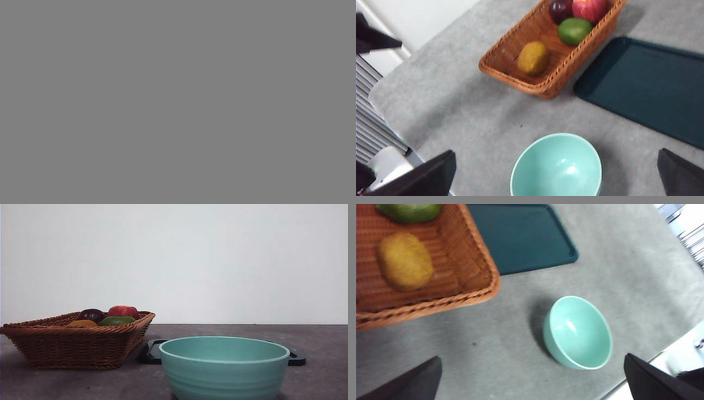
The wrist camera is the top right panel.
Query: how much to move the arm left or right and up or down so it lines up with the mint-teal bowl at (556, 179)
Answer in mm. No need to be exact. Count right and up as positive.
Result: (-1, -187)
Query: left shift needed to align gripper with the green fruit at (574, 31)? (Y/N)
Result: N
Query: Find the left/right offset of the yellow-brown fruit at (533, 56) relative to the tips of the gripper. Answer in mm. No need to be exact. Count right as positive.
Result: -43
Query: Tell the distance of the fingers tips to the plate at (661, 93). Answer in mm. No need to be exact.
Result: 354
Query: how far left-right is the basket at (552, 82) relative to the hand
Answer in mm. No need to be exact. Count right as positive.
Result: -7
